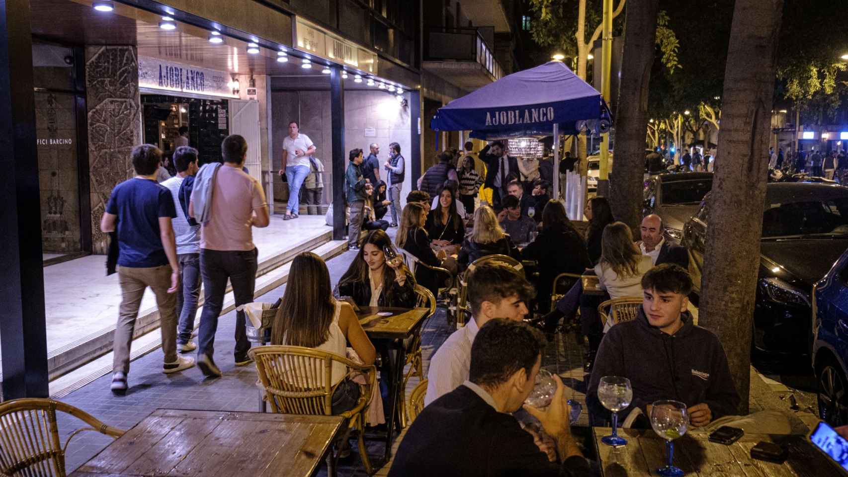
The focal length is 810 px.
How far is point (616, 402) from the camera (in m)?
3.797
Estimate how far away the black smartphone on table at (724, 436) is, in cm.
370.1
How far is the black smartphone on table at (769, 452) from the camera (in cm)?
348.8
